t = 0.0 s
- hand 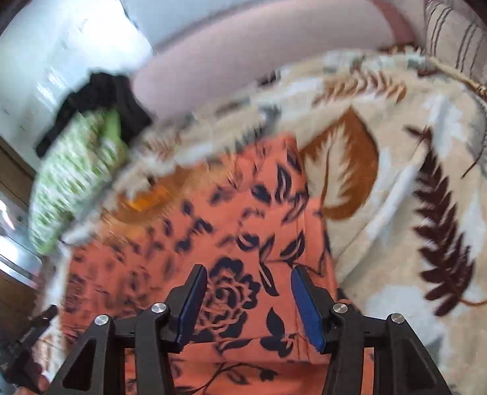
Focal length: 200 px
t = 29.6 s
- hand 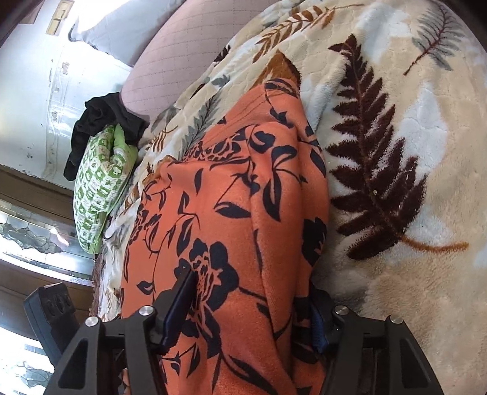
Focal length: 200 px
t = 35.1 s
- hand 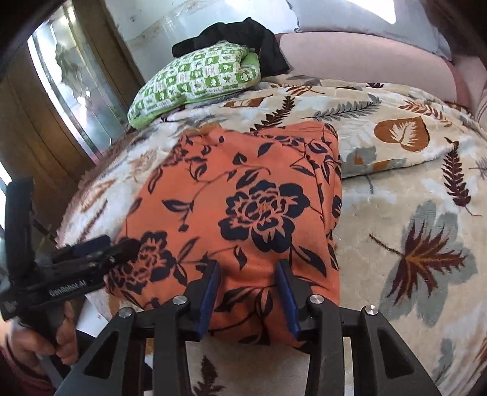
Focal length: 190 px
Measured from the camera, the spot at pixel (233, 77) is 43 centimeters away.
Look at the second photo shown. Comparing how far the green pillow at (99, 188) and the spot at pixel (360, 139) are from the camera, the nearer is the spot at pixel (360, 139).
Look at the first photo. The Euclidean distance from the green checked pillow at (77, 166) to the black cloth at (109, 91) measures 23 centimeters.
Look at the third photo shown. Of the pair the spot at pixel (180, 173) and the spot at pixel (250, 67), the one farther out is the spot at pixel (250, 67).
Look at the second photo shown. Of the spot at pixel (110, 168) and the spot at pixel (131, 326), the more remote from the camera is the spot at pixel (110, 168).
